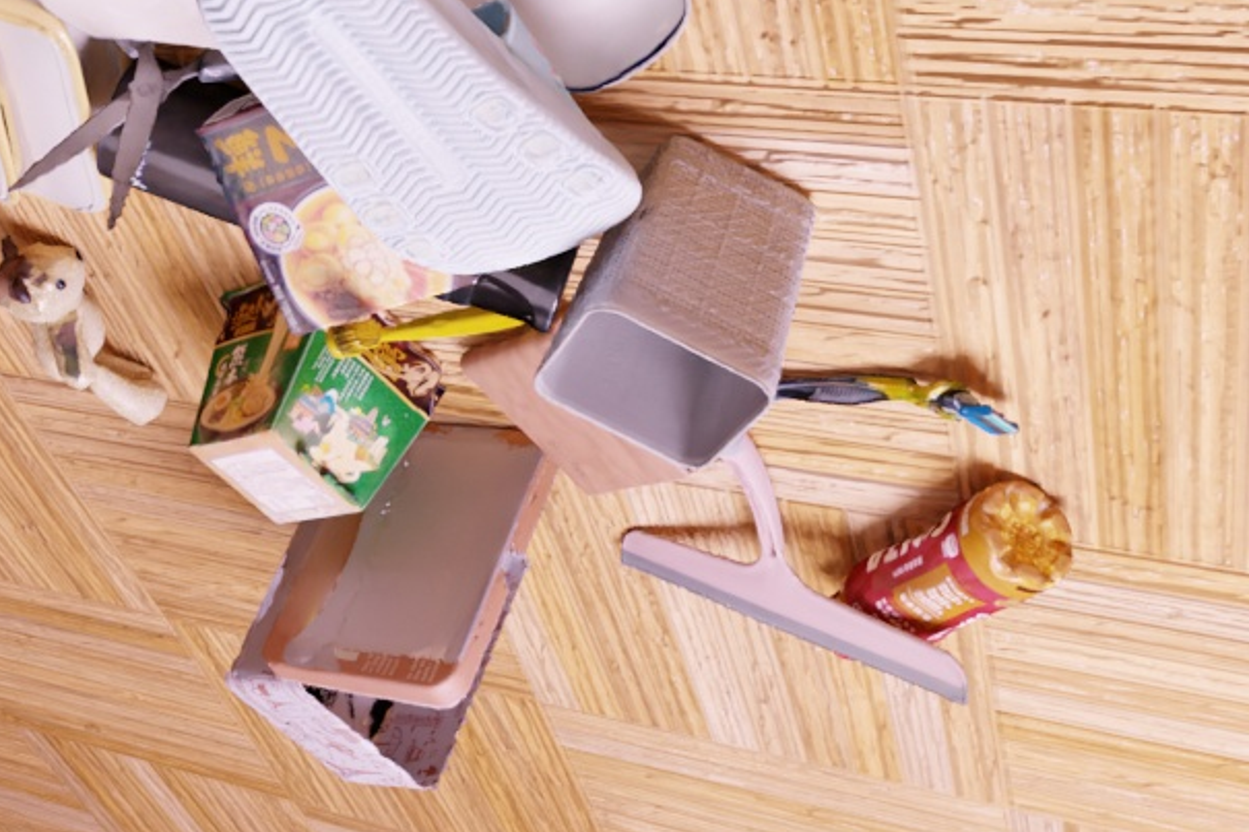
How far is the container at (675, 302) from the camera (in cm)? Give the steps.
Edge pixels: (765, 171), (631, 443)
Physical size across the line of sight ≈ 13.9 cm
Size in the image = √((765 - 631)² + (443 - 171)²) = 303 px
Focal length ≈ 1890 px
Depth = focal length × physical size / size in the image = 1890 × 13.9 / 303 = 86.7 cm
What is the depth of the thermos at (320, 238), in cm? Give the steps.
Edge pixels: (155, 122), (555, 321)
Physical size across the line of sight ≈ 22.4 cm
Size in the image = √((555 - 155)² + (321 - 122)²) = 447 px
Depth = focal length × physical size / size in the image = 1890 × 22.4 / 447 = 94.7 cm
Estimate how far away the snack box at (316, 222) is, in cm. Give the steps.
Edge pixels: (206, 121), (412, 305)
Physical size across the line of sight ≈ 12.9 cm
Size in the image = √((412 - 206)² + (305 - 121)²) = 276 px
Depth = focal length × physical size / size in the image = 1890 × 12.9 / 276 = 88.3 cm
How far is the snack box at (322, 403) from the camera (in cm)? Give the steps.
Edge pixels: (213, 349), (419, 434)
Physical size across the line of sight ≈ 12.9 cm
Size in the image = √((419 - 213)² + (434 - 349)²) = 223 px
Depth = focal length × physical size / size in the image = 1890 × 12.9 / 223 = 109.3 cm
